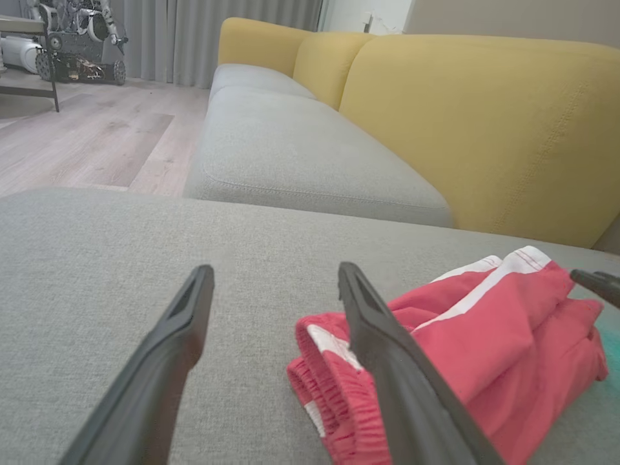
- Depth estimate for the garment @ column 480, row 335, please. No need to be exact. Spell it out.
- Twenty-one centimetres
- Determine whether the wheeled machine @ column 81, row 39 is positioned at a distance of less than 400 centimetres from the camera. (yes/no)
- Yes
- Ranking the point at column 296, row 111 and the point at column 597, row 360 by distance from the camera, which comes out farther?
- The point at column 296, row 111
